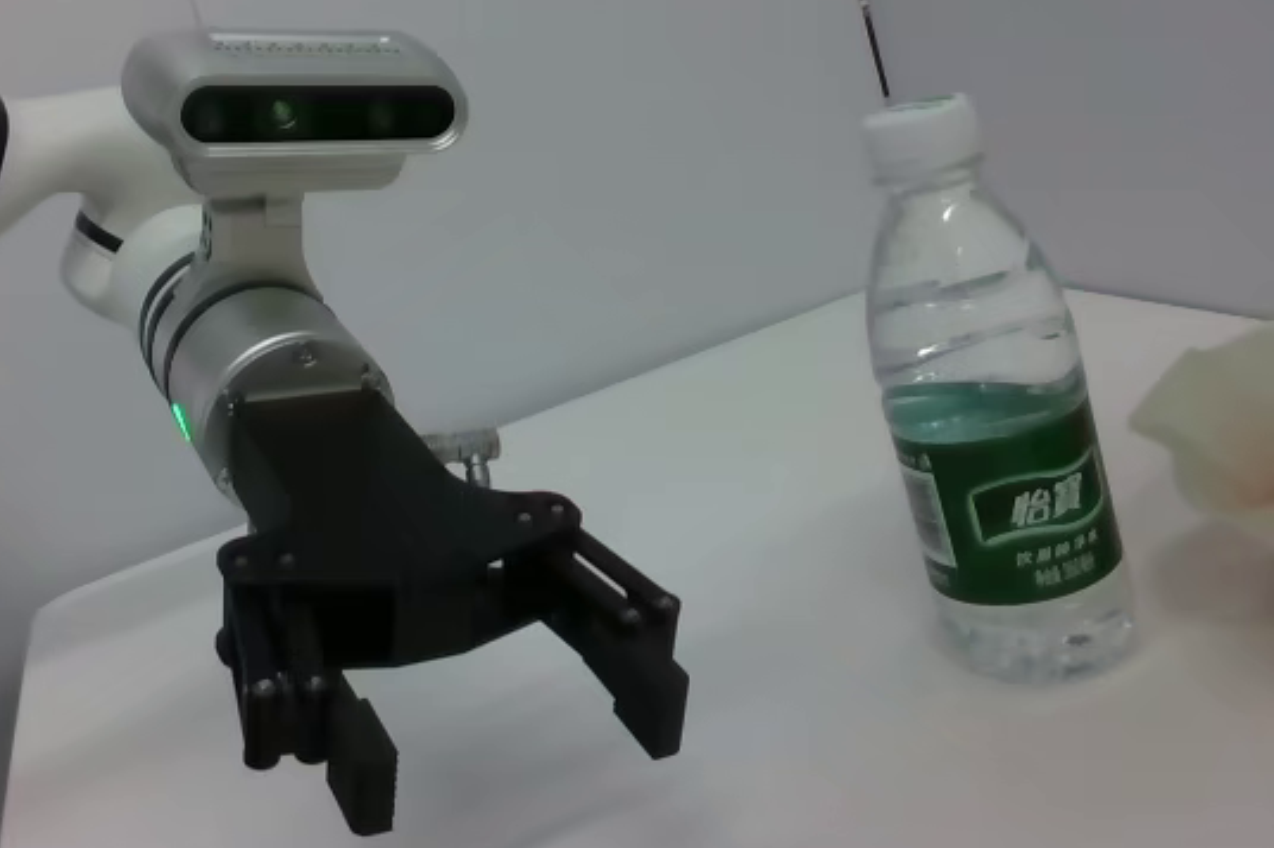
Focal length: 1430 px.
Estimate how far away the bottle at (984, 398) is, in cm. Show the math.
Physical size ~ 18.1 cm
Opposite edges: (919, 104), (1047, 679)
Apparent size = sqrt((1047 - 919)**2 + (679 - 104)**2) = 589 px
Depth = focal length * physical size / apparent size = 1430 * 18.1 / 589 = 43.9 cm
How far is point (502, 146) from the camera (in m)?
0.894
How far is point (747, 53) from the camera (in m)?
0.927
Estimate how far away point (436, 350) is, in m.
0.904
